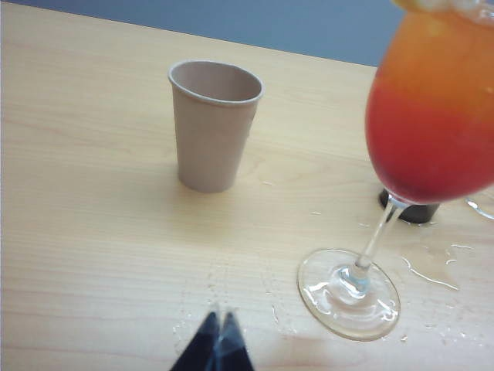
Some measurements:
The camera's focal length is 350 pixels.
Longest side of the paper cup — how long (cm)? A rough figure will do.
approx. 11 centimeters

For my lab report, what is the width of the paper cup (cm)? A rough figure will do.
approx. 6 centimeters

How distant is the goblet at (433,124) from the paper cup at (212,127) (cm)? A rough figure will do.
approx. 16 centimeters

The paper cup — depth (cm)? A rough figure will do.
approx. 26 centimeters

